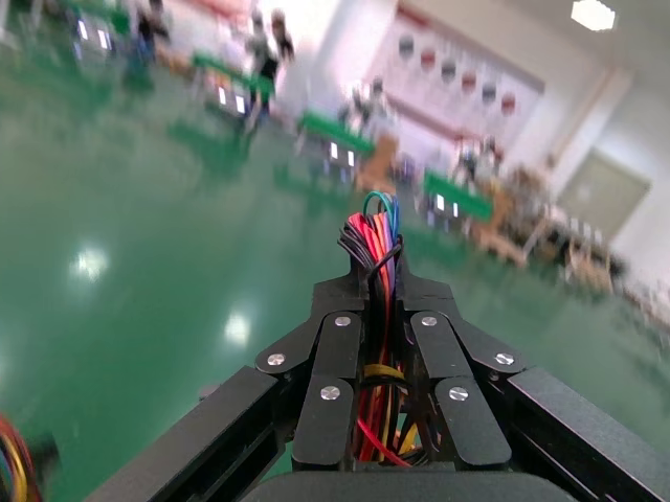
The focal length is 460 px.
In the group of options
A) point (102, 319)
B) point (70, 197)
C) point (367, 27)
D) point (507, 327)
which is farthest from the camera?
point (367, 27)

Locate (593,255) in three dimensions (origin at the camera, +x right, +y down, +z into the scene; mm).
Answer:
(3198, 57, 5535)

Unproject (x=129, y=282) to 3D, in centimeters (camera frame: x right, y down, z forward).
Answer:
(-85.4, 13.3, 191.6)

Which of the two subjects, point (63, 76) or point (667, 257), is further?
point (667, 257)

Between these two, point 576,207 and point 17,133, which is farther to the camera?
point 576,207

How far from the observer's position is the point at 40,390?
135.0 centimetres

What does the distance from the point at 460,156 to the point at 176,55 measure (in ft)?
10.46

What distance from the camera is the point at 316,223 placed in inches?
129.91

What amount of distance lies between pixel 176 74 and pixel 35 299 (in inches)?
140.44

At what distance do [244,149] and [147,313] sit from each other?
241.7cm

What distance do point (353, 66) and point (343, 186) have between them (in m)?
1.38

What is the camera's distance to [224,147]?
3.76 m

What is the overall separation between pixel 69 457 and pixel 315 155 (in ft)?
12.29

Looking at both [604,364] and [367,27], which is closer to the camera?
[604,364]

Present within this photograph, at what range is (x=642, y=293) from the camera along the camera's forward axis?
5601 mm

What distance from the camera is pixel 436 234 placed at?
4342 mm

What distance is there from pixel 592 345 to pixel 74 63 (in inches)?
194.77

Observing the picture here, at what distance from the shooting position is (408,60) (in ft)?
16.52

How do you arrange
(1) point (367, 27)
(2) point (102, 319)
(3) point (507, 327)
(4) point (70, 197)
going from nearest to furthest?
(2) point (102, 319), (4) point (70, 197), (3) point (507, 327), (1) point (367, 27)

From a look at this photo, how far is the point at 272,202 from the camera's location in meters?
3.27

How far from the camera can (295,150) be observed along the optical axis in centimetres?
465.0

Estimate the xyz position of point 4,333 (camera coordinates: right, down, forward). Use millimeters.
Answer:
(-1046, 260, 1461)

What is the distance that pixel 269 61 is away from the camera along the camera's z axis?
4.52 metres
